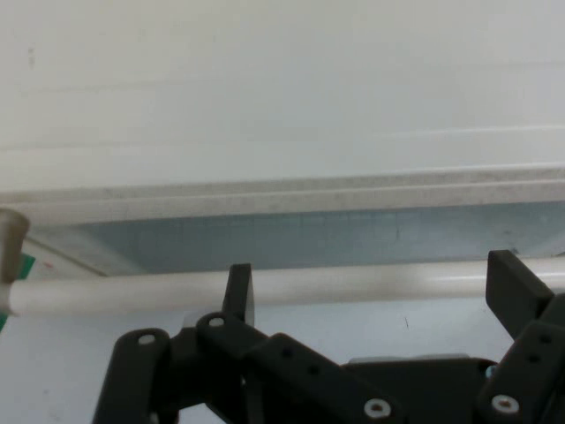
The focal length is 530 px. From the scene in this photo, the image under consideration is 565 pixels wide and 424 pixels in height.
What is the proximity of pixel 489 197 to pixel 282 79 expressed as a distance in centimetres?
12.4

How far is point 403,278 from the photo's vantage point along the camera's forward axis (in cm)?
25.8

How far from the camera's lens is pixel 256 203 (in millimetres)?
276

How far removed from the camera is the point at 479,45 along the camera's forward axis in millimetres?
277

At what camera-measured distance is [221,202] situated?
27.4 centimetres

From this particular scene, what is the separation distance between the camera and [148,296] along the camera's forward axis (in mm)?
258

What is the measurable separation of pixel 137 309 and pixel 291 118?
0.12 meters

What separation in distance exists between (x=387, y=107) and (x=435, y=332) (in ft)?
1.13

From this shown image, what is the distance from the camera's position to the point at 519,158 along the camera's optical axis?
0.26 m

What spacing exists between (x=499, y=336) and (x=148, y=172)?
1.394ft

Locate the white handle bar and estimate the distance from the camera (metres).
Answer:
(353, 283), 0.258 metres

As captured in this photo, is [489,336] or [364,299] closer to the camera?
[364,299]

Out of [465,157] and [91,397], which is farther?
[91,397]

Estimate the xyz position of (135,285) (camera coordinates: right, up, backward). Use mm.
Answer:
(-72, -36, -260)

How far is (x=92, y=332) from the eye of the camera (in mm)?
556

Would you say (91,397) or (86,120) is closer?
(86,120)

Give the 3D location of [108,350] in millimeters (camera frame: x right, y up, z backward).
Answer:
(-179, -142, -550)

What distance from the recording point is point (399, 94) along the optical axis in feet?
0.89
